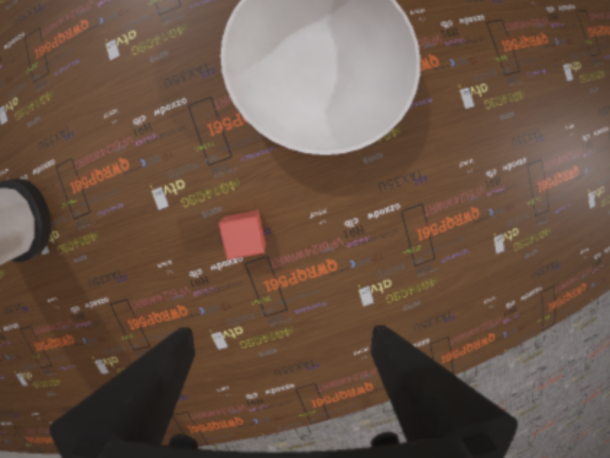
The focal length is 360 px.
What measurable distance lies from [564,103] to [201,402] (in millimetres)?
530

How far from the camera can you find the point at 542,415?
4.380 ft

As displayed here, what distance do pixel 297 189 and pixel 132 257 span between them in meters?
0.17

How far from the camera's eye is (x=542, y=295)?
364mm

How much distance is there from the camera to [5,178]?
0.960 ft

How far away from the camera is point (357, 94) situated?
0.30 m

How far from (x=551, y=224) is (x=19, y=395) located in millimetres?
720

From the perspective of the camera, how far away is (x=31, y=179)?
29.6cm

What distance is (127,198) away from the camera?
309 mm

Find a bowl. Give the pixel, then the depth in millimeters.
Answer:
(320, 59), 289 millimeters

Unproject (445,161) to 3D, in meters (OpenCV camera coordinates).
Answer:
(0.135, -0.063, 0.321)

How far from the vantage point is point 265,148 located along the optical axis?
12.11 inches

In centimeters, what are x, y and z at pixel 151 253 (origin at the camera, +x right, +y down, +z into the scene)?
(-14.7, 2.5, 32.2)

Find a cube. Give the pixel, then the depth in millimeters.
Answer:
[242,234], 291 millimeters

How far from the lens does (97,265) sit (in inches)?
12.64

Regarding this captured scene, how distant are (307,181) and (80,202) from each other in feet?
0.74
